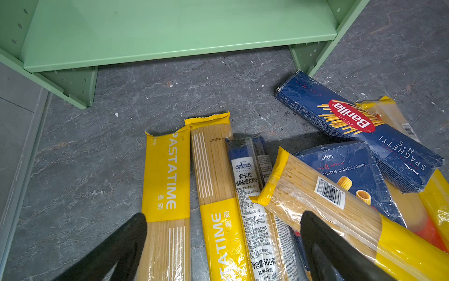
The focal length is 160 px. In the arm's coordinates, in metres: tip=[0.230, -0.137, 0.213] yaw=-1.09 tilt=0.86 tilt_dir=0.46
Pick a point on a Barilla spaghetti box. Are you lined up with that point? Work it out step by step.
Barilla spaghetti box: at (407, 162)
Spot straight below the gripper: (221, 210)
Gap right in the picture ≈ 0.292 m
Gap up in the picture ≈ 0.064 m
Picture right, in the arm's axes = (cos(yaw), sin(yaw)) = (cos(-1.09), sin(-1.09)) = (0.462, -0.887)
Picture up, in the arm's axes = (-sin(yaw), cos(yaw)) = (0.887, 0.462)
Move = gap right * picture right + gap up * picture up = 0.292 * (0.462, -0.887) + 0.064 * (0.887, 0.462) = (0.192, -0.229) m
New position = tip + move = (0.230, -0.137) + (0.192, -0.229) = (0.422, -0.366) m
Distance to move = sqrt(0.192^2 + (-0.229)^2) = 0.299 m
Lined up (within 0.02 m)? 0.299 >= 0.02, so no
